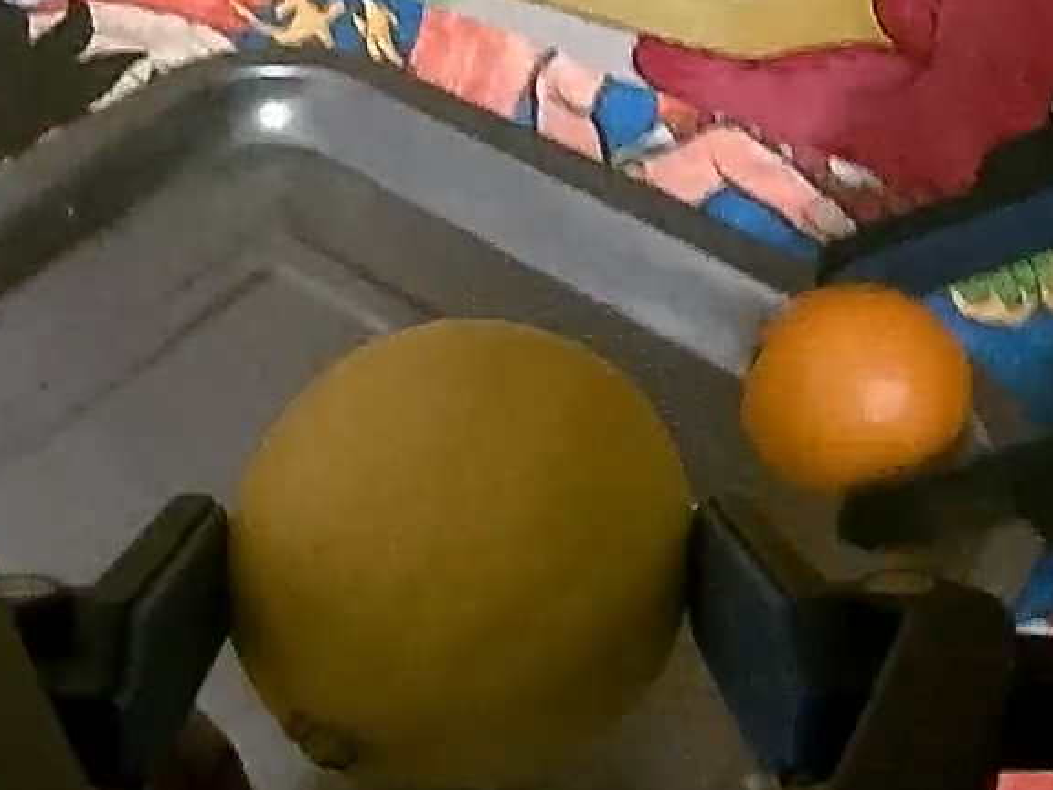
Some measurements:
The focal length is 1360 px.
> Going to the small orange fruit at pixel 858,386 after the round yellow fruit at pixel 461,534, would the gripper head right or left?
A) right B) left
A
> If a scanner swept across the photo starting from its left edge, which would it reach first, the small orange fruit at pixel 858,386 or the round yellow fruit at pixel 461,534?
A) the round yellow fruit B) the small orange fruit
A
